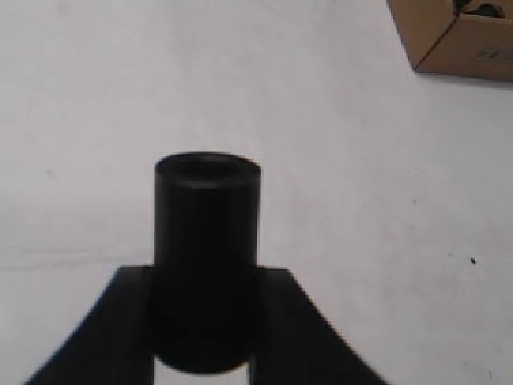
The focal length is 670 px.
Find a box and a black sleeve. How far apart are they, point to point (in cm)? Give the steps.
Box: at (498, 55), depth ≈ 41.7 cm
Black sleeve: at (204, 245), depth ≈ 10.8 cm
Difference across the image ≈ 19.5 cm
Depth difference = 41.7 − 10.8 = 30.9 cm
Straight-line distance = √(difference across the image² + depth difference²) = √(19.5² + 30.9²) = 36.5 cm
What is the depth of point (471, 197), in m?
0.377
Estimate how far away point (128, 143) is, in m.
0.336
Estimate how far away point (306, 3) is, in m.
0.434
